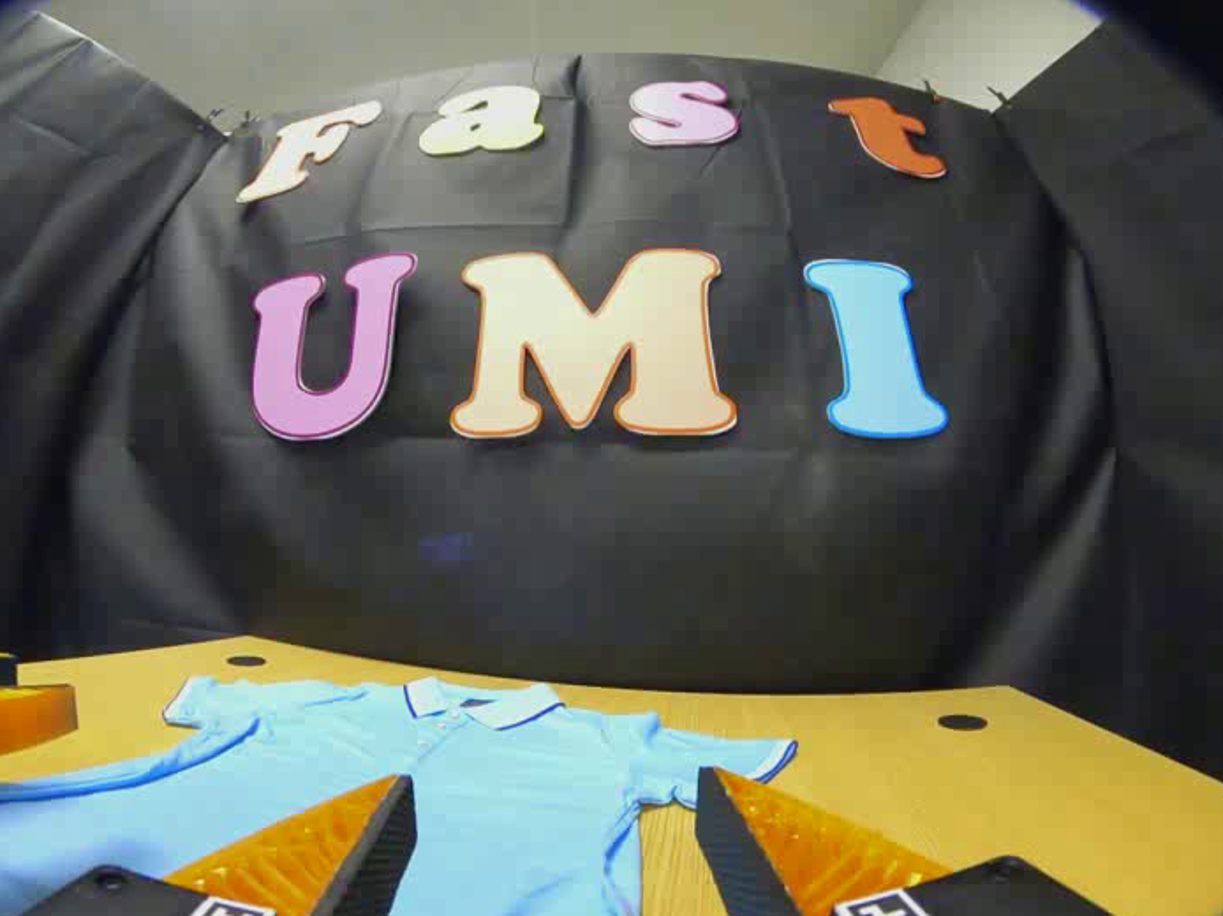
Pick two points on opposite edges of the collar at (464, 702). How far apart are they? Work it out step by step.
True size ≈ 15.8 cm
Edges: (403, 698), (553, 708)
Size in pixels = √((553 − 403)² + (708 − 698)²) = 150 px
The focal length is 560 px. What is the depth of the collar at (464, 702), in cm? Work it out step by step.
Depth = focal length × true size / size in pixels = 560 × 15.8 / 150 = 59.0 cm
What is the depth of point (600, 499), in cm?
69.5
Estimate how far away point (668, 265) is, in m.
0.677
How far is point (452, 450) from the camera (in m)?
0.729
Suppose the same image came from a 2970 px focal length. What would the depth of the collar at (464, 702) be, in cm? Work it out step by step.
Depth = focal length × true size / size in pixels = 2970 × 15.8 / 150 = 312.8 cm
